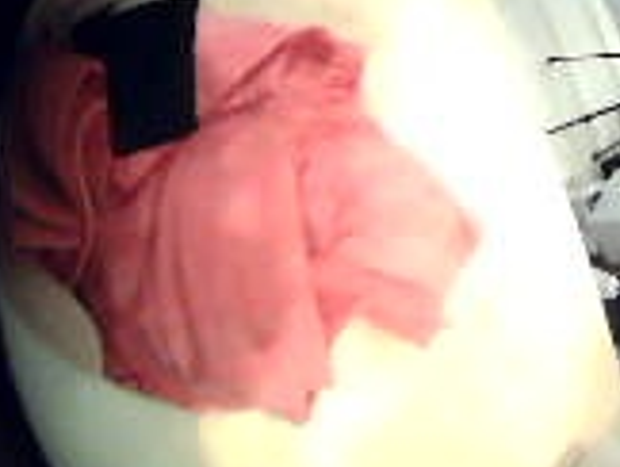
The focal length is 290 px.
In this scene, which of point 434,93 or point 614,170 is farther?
point 614,170

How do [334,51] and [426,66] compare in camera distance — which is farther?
[426,66]

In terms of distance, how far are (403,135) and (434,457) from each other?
0.313 meters

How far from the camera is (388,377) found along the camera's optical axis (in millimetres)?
237

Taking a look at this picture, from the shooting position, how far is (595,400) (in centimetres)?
24.1

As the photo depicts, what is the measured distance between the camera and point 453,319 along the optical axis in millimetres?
238

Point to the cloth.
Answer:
(231, 212)

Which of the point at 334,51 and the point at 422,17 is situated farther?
the point at 422,17

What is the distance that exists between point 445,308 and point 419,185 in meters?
0.114

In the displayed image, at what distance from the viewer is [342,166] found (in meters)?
0.211

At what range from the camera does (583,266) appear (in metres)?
0.238

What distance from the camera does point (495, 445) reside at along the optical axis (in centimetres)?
24.0

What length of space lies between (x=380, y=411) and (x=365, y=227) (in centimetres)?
16.1

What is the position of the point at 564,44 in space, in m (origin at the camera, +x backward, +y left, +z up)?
(-0.965, -1.235, 1.130)

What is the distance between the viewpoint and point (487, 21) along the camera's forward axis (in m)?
0.234

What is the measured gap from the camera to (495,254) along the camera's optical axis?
0.237 metres

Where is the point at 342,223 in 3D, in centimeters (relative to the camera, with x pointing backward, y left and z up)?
(-20.7, -2.2, 0.6)

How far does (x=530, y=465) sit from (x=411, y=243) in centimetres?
33.9
